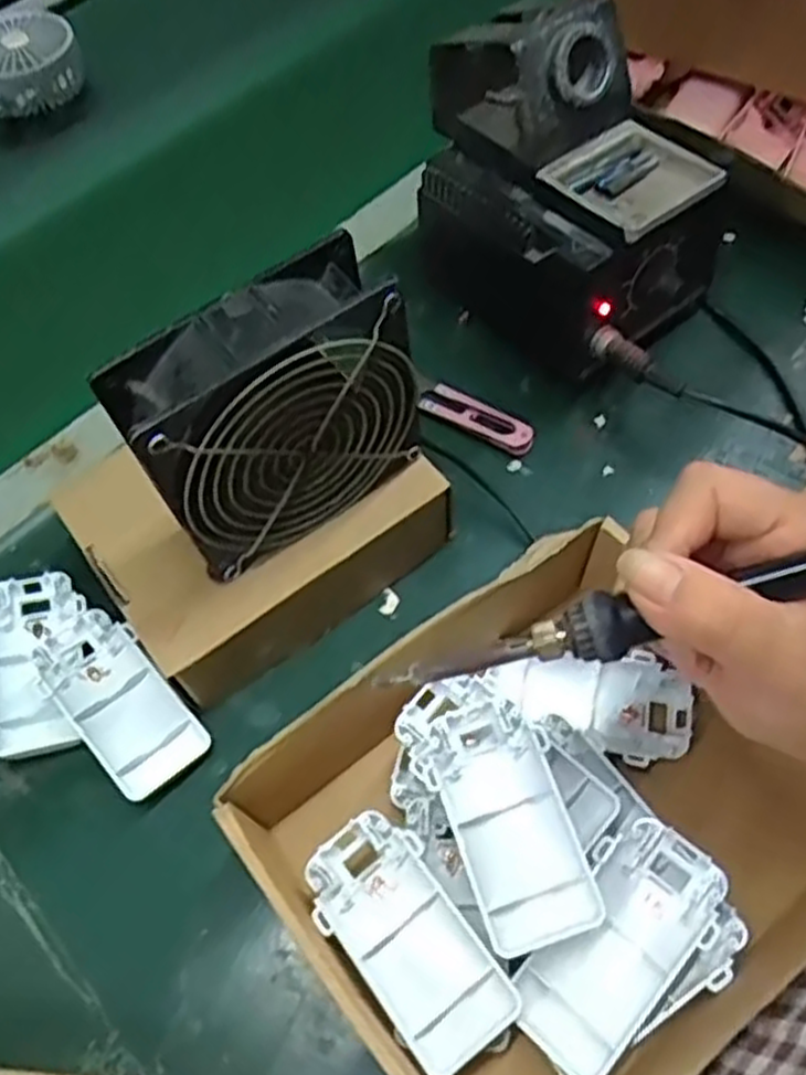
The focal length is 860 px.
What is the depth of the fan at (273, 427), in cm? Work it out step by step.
Endpoints: (138, 463), (401, 297)
True span ≈ 13.5 cm
Span in pixels = sqrt((401 - 138)^2 + (463 - 297)^2) = 311 px
Depth = focal length * true span / span in pixels = 860 * 13.5 / 311 = 37.3 cm
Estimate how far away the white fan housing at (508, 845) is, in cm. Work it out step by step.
Endpoints: (458, 709), (557, 942)
True span ≈ 10.2 cm
Span in pixels = sqrt((557 - 458)^2 + (942 - 709)^2) = 253 px
Depth = focal length * true span / span in pixels = 860 * 10.2 / 253 = 34.7 cm
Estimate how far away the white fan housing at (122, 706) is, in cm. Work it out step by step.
Endpoints: (61, 628), (177, 777)
True span ≈ 9.2 cm
Span in pixels = sqrt((177 - 61)^2 + (777 - 628)^2) = 189 px
Depth = focal length * true span / span in pixels = 860 * 9.2 / 189 = 41.9 cm
